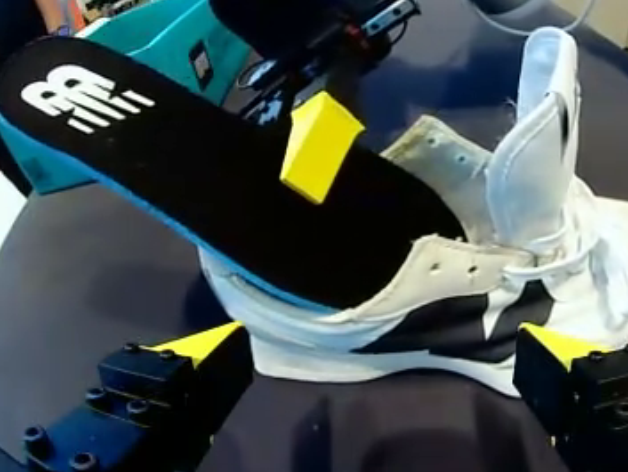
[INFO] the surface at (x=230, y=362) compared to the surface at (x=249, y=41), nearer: The surface at (x=230, y=362)
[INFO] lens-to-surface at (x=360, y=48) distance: 7.0 inches
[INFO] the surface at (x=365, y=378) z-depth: 8.3 inches
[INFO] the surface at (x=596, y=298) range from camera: 5.8 inches
